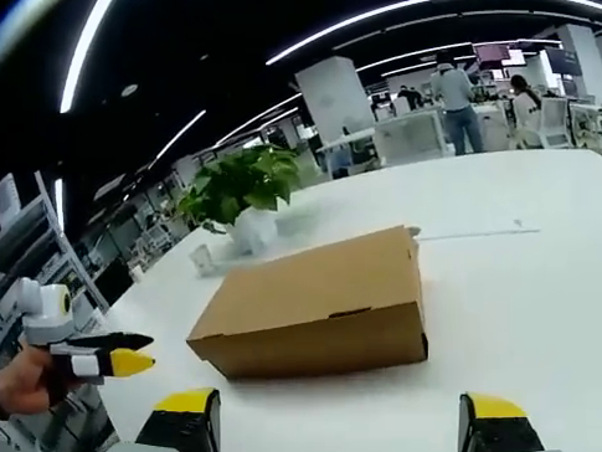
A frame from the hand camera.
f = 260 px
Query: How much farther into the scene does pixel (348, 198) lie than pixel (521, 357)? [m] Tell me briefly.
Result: 0.693 meters behind.
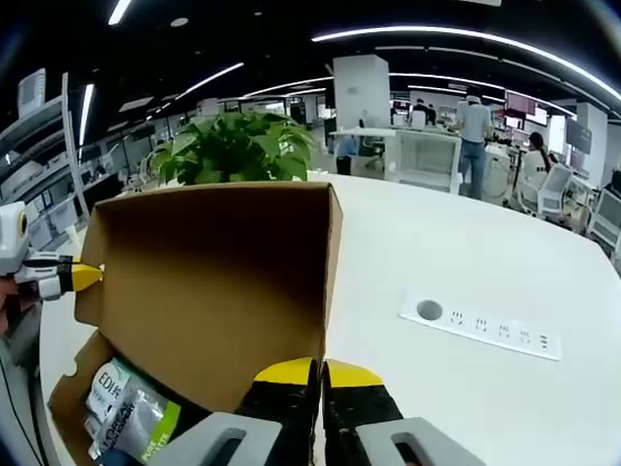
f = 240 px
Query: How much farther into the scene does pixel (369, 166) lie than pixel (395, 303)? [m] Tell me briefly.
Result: 3.582 meters behind.
